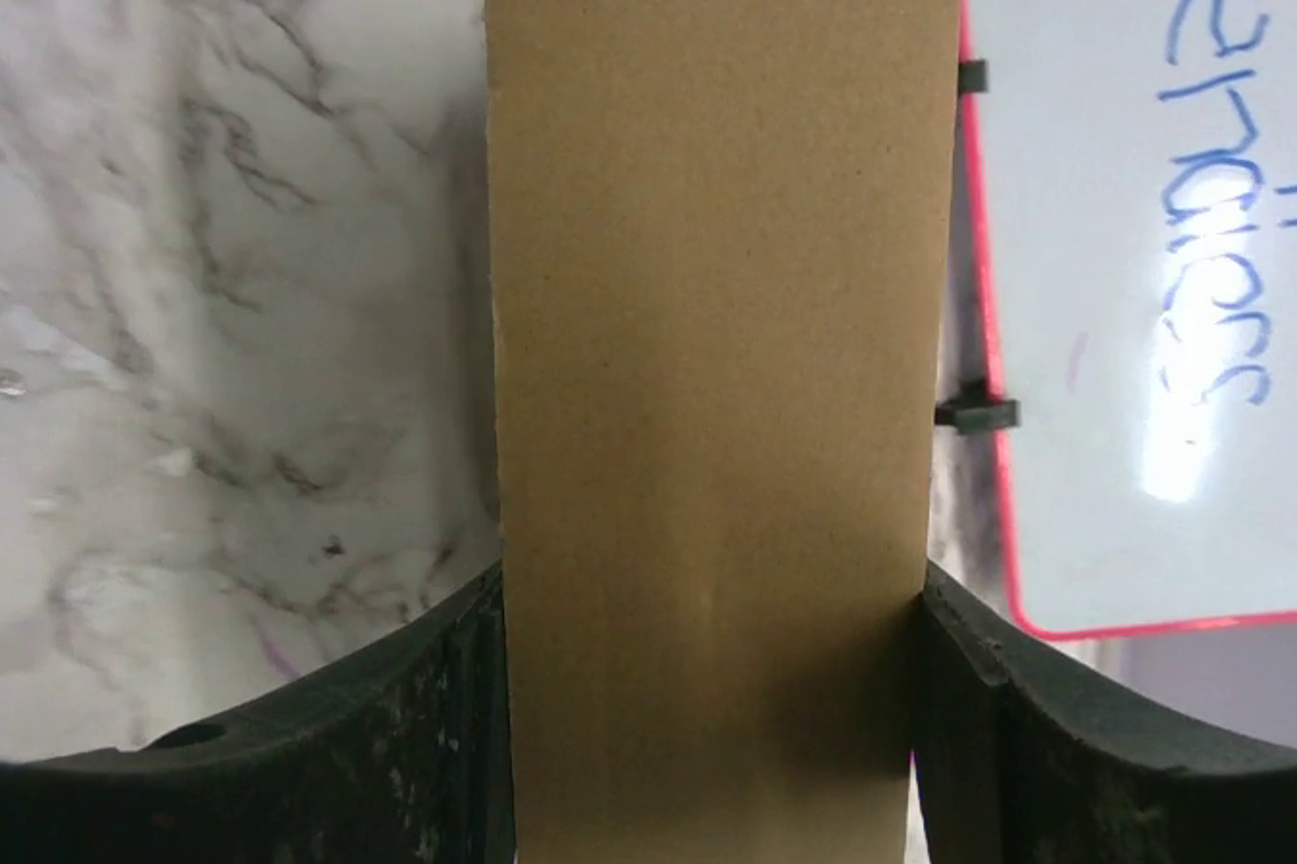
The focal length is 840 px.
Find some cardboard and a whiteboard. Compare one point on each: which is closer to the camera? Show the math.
Cardboard: pixel (720, 129), depth ≈ 11.2 cm
Whiteboard: pixel (1271, 164), depth ≈ 34.9 cm
Depths: 11.2 < 34.9
Answer: cardboard
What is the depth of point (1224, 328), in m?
0.377
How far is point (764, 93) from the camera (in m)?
0.111
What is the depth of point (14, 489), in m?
0.193
